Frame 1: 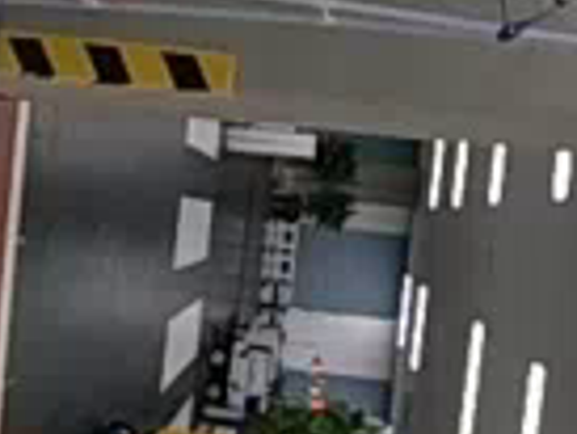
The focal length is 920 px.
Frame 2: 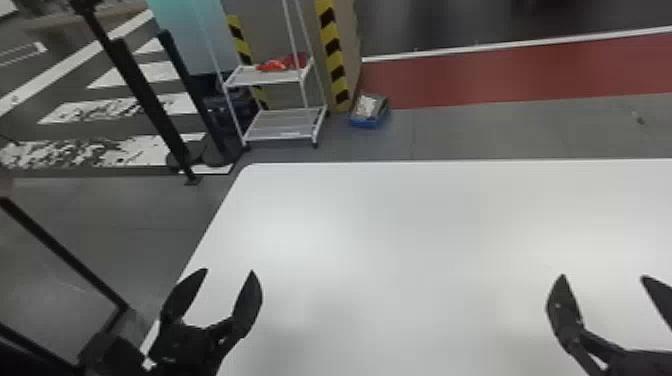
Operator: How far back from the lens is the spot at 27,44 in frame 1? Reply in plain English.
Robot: About 2.17 m.
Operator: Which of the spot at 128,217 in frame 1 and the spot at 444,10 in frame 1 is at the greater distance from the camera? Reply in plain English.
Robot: The spot at 128,217 in frame 1.
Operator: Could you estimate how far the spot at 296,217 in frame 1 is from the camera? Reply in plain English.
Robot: Approximately 11.25 m.
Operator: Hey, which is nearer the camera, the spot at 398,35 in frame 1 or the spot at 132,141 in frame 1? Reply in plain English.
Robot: The spot at 398,35 in frame 1 is in front.
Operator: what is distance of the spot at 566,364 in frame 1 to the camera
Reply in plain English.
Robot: I'd estimate 5.93 m.
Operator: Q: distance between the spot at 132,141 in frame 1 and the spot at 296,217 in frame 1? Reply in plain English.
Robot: I get 6.34 m.
